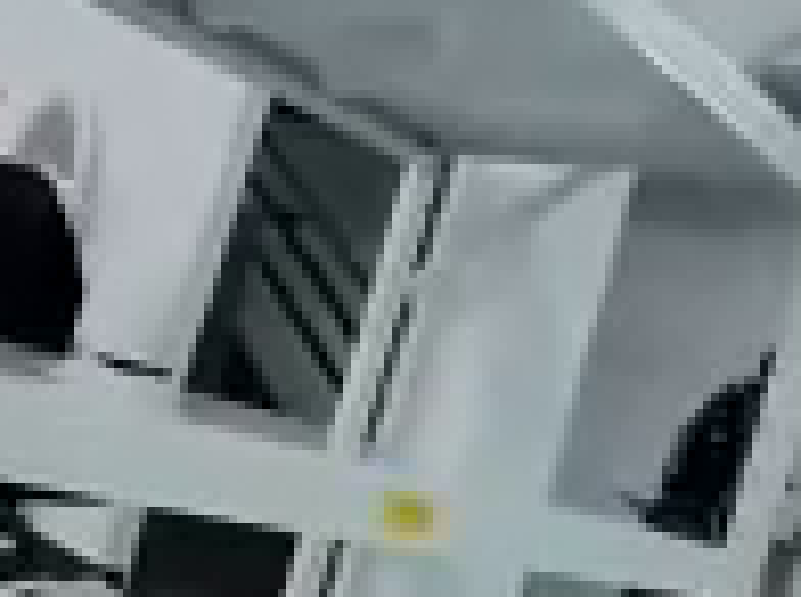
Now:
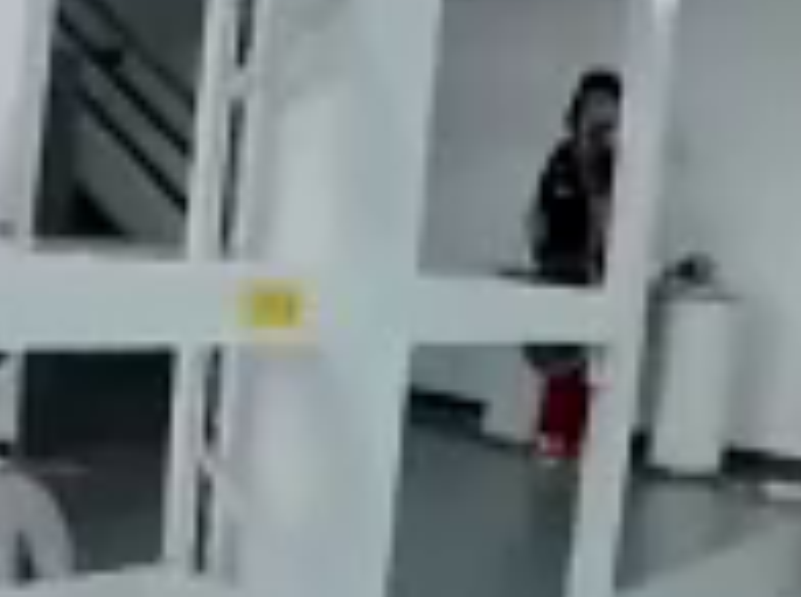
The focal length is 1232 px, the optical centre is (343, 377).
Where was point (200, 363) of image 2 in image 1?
[321, 552]
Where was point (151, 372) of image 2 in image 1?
[271, 549]
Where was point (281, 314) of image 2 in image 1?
[410, 521]
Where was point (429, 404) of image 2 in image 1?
out of view
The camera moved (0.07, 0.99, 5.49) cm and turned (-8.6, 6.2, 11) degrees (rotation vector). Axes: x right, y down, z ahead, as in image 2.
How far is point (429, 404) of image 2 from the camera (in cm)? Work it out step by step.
Match in image 1: out of view, so can't triangulate
Depth ≈ 500.1 cm
